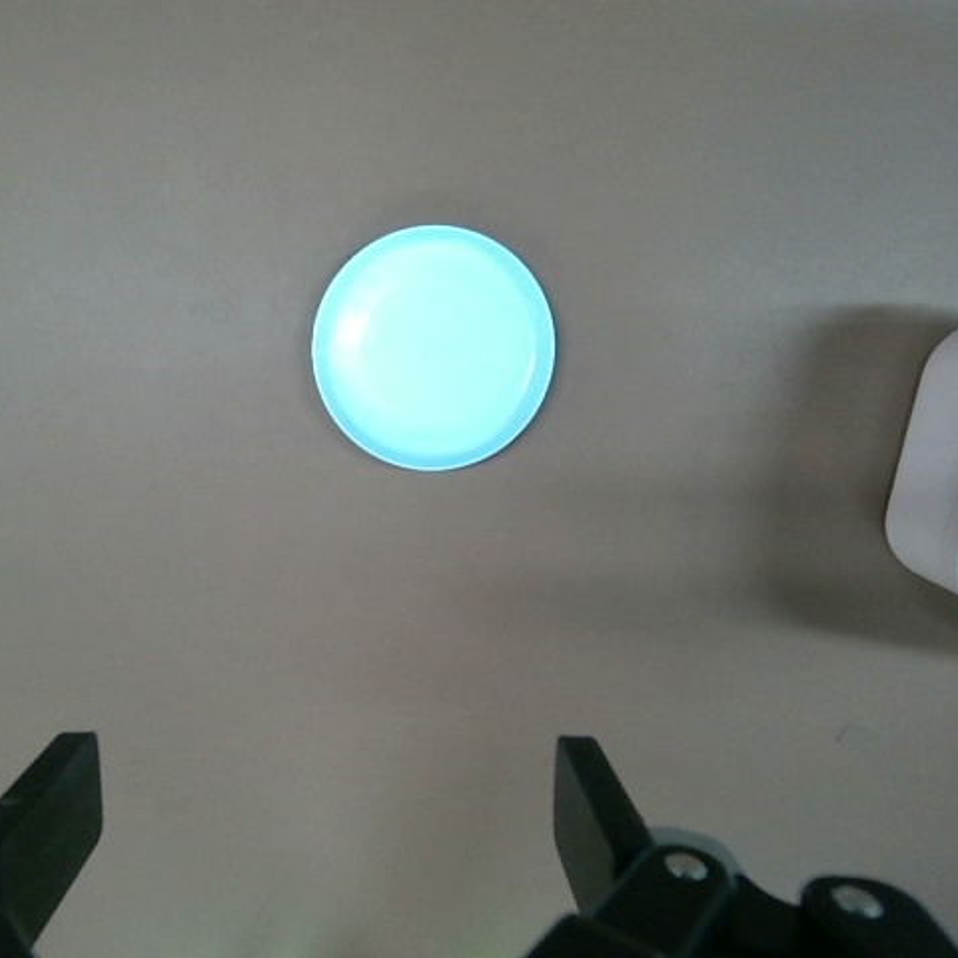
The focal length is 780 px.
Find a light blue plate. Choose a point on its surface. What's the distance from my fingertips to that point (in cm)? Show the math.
Where the fingertips would meet: at (327, 780), depth ≈ 16.4 cm
Light blue plate: at (434, 338), depth ≈ 60.4 cm
Ahead = object depth − fingertip depth = 60.4 − 16.4 = 44.0 cm
Right of the fingertips ≈ 5.6 cm
Down from the fingertips ≈ -17.9 cm
Total distance = √(ahead² + right² + down²) = √(44.0² + 5.6² + (-17.9)²) = 47.8 cm
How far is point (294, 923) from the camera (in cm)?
69.3
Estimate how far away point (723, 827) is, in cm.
64.6
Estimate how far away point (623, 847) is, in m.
0.115
